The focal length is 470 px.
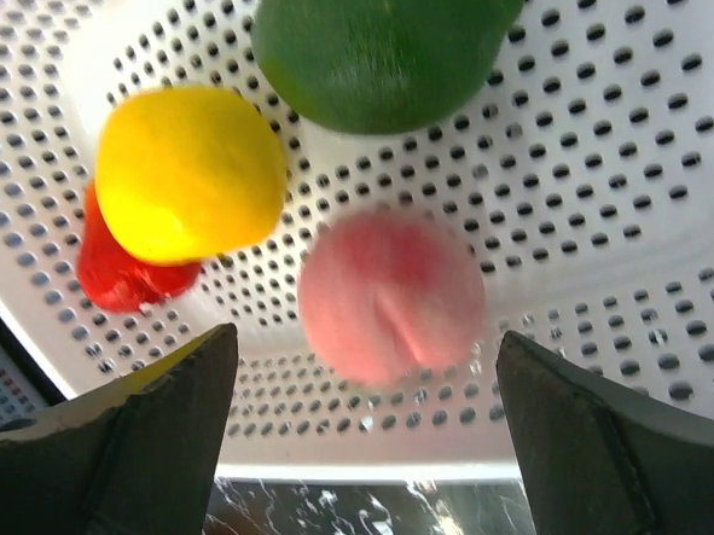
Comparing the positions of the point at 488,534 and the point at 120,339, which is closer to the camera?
the point at 120,339

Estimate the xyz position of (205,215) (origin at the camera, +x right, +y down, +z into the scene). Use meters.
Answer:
(-0.057, -0.020, 0.180)

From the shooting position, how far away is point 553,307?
0.665ft

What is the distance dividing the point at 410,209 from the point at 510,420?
11.1 cm

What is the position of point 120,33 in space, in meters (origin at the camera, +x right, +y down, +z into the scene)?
(-0.117, -0.115, 0.236)

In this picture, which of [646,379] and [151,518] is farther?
[646,379]

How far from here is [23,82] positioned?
0.241m

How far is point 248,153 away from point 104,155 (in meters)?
0.055

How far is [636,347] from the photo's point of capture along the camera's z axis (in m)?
0.161

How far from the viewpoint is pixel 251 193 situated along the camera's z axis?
0.613 ft

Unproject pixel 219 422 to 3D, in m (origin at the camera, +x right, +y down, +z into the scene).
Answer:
(-0.038, 0.043, 0.131)

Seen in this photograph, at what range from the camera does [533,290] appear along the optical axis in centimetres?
20.9

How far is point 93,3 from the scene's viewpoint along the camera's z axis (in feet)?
0.724

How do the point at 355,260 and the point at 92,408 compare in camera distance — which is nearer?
the point at 92,408

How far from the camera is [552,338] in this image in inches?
7.47

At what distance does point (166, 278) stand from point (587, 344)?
0.200m

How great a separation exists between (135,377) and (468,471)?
4.50 inches

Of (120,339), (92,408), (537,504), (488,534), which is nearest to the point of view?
(92,408)

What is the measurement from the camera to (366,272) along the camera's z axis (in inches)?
6.44

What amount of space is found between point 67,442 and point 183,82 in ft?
0.688

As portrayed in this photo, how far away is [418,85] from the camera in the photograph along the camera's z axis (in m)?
0.140

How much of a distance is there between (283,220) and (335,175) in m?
0.042

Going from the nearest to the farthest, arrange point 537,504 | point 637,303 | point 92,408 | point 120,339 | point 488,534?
point 92,408, point 537,504, point 637,303, point 120,339, point 488,534
